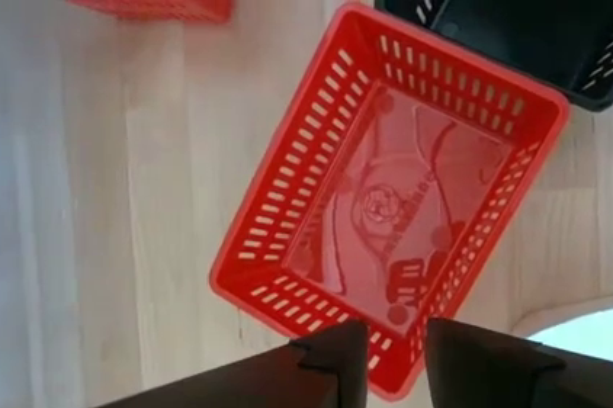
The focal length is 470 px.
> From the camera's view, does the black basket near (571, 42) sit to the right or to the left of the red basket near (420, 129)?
right
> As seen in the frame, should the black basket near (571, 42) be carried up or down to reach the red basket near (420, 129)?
down
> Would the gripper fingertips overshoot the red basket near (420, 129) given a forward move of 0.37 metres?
yes
